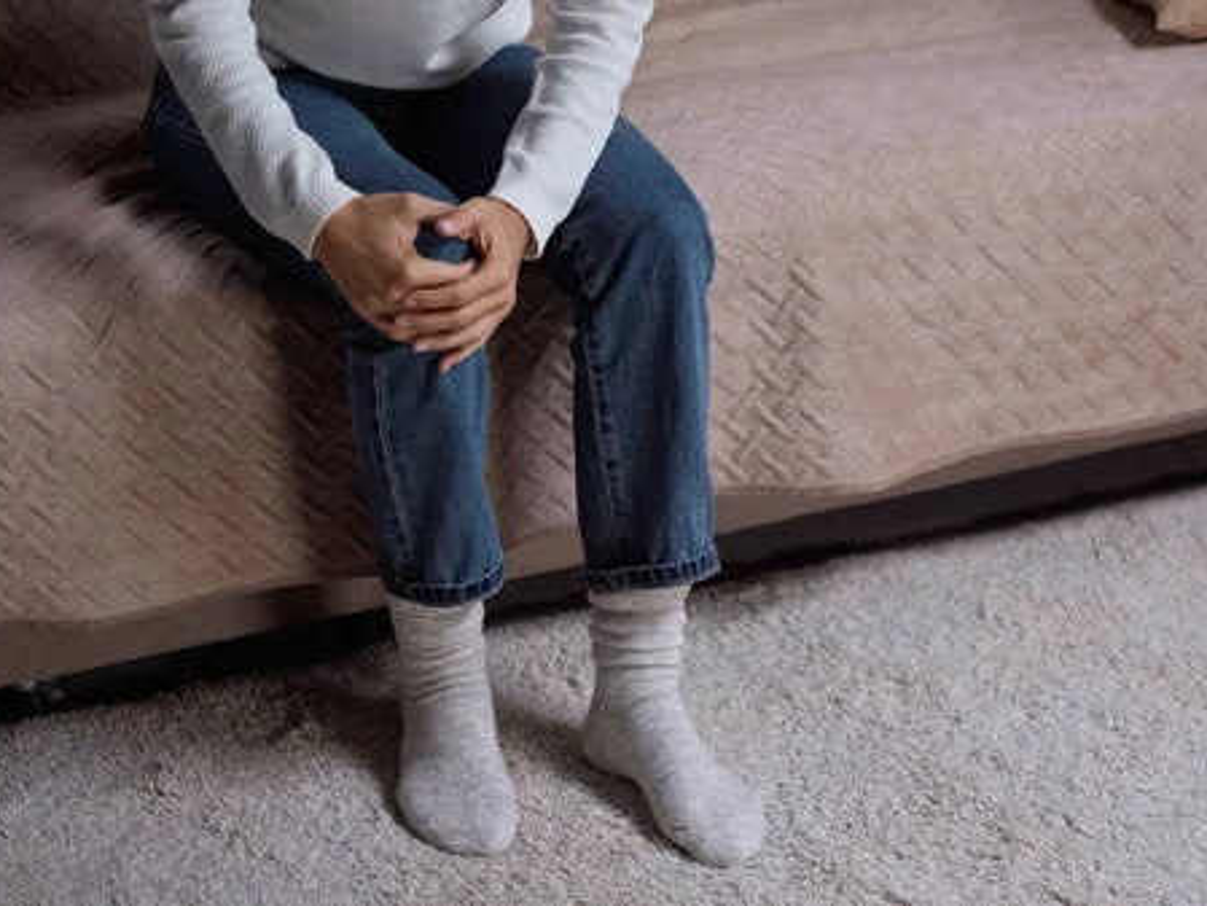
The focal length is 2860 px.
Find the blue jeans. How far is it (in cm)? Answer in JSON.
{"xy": [450, 412], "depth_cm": 268.5}
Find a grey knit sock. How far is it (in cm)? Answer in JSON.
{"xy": [662, 729], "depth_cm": 283.1}
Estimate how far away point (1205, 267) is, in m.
3.11
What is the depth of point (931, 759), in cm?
289.8
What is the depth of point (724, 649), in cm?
307.3
